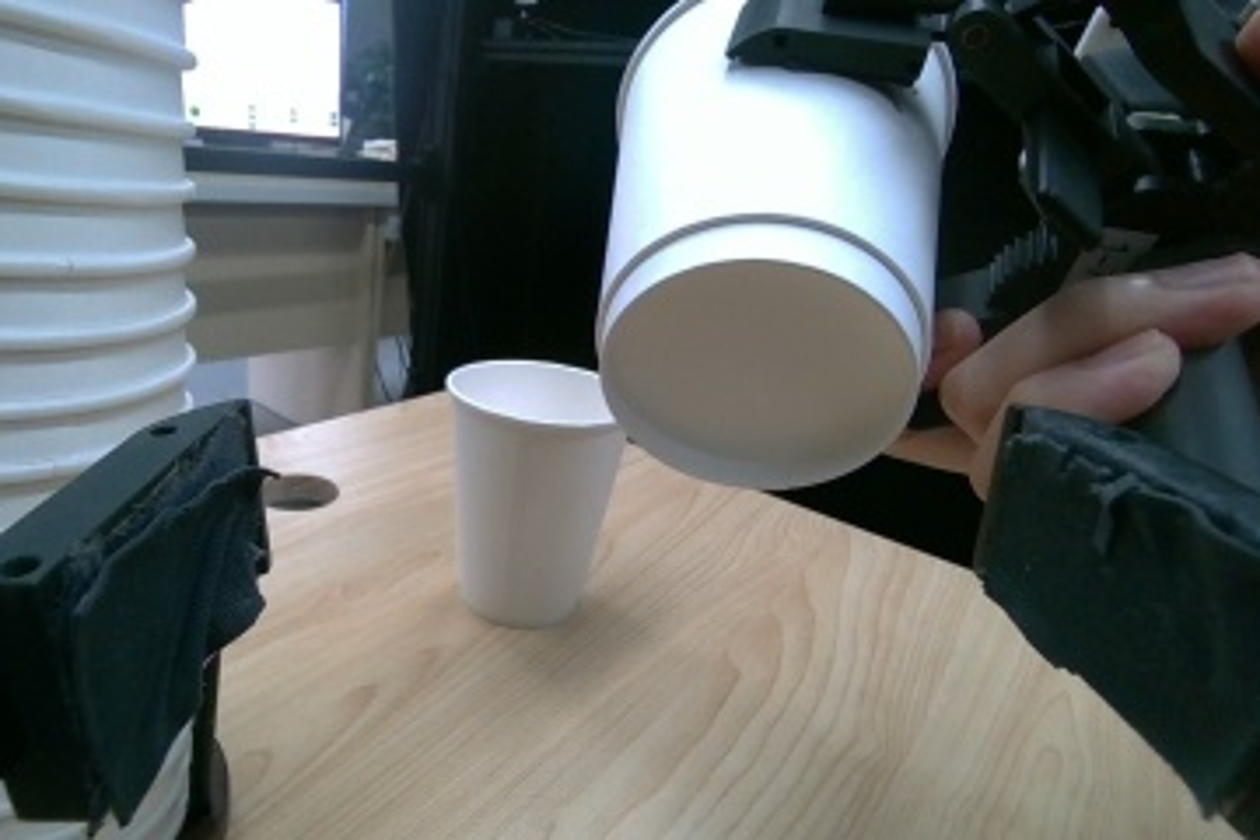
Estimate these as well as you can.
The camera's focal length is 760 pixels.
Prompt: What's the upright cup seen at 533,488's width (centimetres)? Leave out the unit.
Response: 7.0

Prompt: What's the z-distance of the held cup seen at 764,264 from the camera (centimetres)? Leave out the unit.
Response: 12.4

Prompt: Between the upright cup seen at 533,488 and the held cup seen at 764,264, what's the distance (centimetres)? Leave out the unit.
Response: 21.3

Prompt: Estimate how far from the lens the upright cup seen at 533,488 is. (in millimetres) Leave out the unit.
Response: 326

